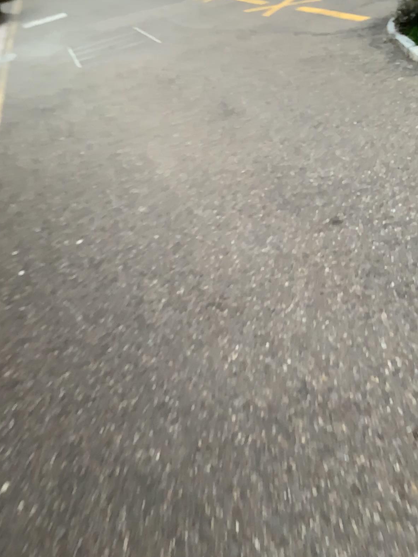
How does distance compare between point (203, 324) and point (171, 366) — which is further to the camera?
point (203, 324)

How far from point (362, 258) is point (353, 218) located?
0.34 metres

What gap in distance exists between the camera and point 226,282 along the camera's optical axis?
2.41m

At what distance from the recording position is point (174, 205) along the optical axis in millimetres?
3173

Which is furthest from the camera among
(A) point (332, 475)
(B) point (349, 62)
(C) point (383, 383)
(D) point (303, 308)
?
(B) point (349, 62)

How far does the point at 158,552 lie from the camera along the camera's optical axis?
146 cm

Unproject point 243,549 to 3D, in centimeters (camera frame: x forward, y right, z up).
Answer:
(141, 8, -67)

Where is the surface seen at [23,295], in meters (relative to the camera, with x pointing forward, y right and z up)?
(2.75, -0.90, -0.08)

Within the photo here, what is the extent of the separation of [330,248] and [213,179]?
1.13 meters

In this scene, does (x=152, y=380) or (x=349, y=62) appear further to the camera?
(x=349, y=62)

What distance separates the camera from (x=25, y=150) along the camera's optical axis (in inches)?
189

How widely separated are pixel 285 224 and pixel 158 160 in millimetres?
1437

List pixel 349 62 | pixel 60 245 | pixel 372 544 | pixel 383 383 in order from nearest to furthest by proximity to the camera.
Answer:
1. pixel 372 544
2. pixel 383 383
3. pixel 60 245
4. pixel 349 62

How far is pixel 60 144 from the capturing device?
185 inches

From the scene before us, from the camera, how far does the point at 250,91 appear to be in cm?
472

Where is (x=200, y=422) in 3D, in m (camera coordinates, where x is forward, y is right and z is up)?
(1.80, -0.03, -0.45)

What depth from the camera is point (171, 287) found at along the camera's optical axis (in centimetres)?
248

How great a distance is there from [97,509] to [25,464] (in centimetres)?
35

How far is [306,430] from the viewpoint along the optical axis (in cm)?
167

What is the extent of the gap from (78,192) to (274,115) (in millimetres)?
1510

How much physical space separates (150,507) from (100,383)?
60 centimetres

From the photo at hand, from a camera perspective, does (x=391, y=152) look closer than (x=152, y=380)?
No

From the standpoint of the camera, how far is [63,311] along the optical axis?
99.8 inches
